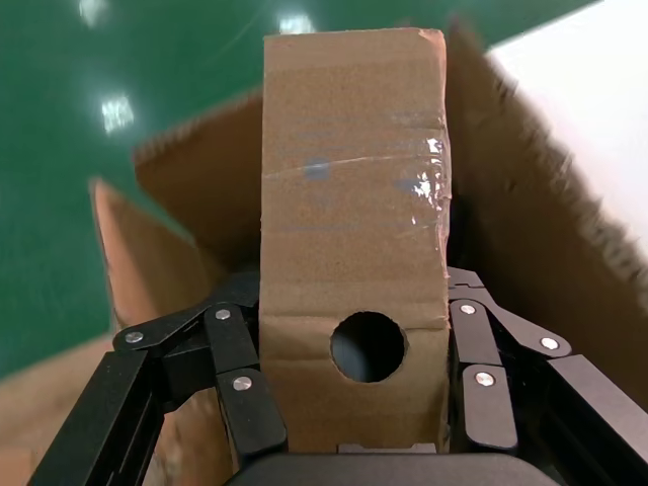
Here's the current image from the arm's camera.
Question: Estimate the camera's range to the surface at (x=29, y=360). I need it in centimetres.
Answer: Looks like 134 cm.

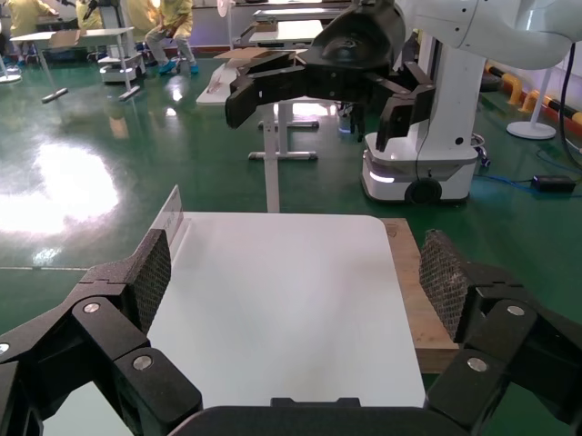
Question: Estimate the camera's range to the surface at (x=271, y=234). I need it in centimetres.
Answer: Looks like 91 cm.

